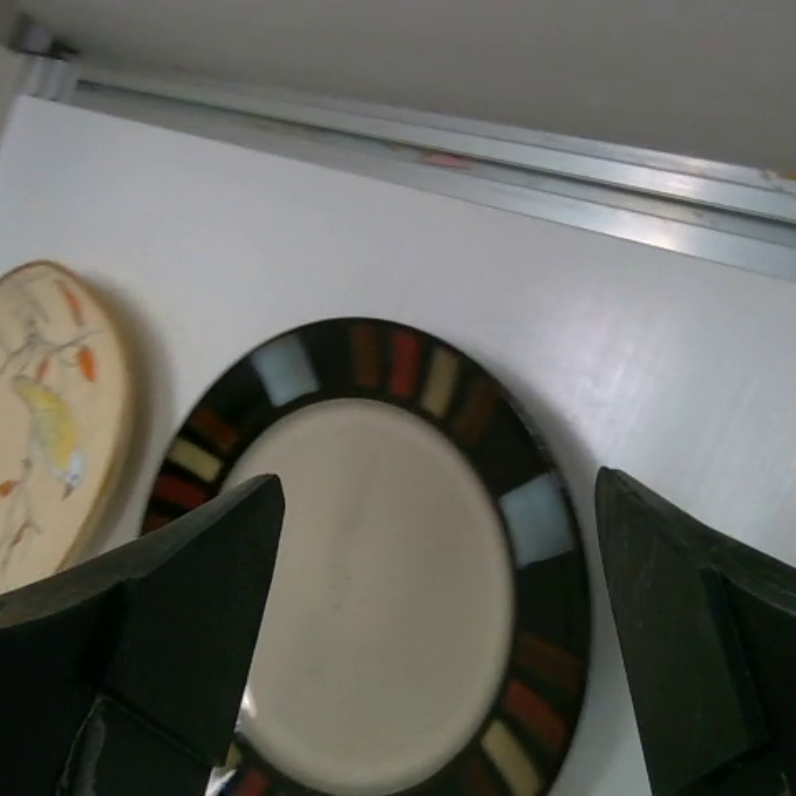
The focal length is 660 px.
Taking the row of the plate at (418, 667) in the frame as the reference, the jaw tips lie above it.
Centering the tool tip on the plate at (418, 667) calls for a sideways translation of 0.01 m left.
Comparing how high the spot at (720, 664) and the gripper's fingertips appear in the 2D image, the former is lower.
